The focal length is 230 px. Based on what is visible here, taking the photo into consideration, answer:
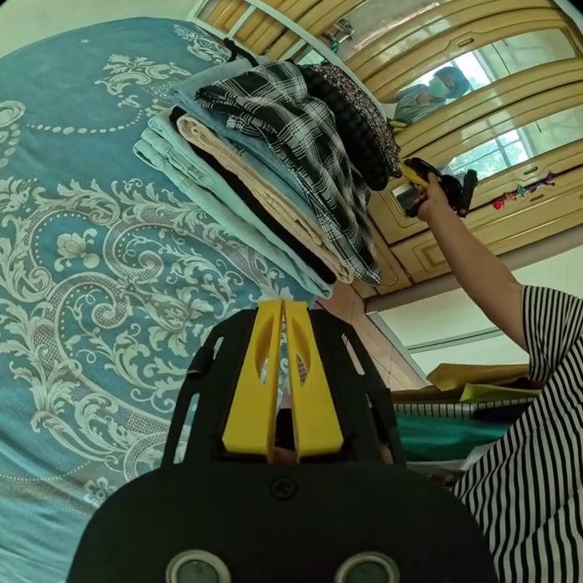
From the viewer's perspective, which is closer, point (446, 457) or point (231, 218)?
point (231, 218)

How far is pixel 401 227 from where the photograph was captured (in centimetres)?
131.1

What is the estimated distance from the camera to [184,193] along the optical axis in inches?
14.38

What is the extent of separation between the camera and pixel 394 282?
1654 mm

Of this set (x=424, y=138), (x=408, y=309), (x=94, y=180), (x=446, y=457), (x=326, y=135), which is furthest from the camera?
(x=408, y=309)

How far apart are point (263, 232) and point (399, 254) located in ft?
4.221

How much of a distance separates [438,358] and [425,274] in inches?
37.87

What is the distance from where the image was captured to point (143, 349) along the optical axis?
10.14 inches

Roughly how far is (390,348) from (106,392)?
2.344 meters

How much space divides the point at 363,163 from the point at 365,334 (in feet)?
4.910

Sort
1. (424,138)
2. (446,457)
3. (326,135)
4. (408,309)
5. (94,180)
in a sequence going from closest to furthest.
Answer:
(94,180) → (326,135) → (446,457) → (424,138) → (408,309)

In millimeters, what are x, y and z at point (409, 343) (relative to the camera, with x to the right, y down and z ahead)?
(1105, 464, 2005)

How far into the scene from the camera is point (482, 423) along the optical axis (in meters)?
0.573

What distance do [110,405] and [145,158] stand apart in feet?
1.287

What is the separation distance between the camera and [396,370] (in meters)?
2.150

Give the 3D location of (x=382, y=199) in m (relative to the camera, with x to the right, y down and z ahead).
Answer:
(0.525, -0.536, 1.257)

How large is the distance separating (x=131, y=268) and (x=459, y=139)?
1.410 m

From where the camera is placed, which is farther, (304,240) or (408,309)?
(408,309)

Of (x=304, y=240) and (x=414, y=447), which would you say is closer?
(x=304, y=240)

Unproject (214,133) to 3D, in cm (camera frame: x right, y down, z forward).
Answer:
(-11.5, -24.5, 30.6)

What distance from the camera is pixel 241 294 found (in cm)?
38.6

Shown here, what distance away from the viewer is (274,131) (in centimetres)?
27.6

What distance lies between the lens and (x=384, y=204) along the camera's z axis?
4.178 ft
